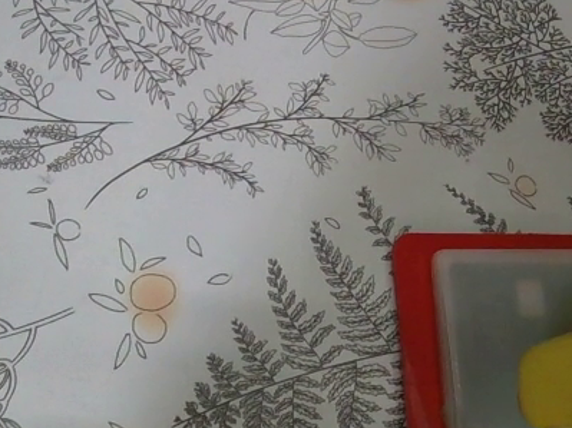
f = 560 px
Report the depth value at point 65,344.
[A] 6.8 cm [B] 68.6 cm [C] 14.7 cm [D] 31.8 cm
[C]
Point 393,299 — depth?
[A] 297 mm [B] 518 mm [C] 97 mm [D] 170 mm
[D]
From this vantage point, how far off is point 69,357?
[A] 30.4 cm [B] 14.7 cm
[B]
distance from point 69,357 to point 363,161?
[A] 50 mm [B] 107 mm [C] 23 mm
[B]
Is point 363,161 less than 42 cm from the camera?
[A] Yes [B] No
[A]
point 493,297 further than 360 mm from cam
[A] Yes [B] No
[B]
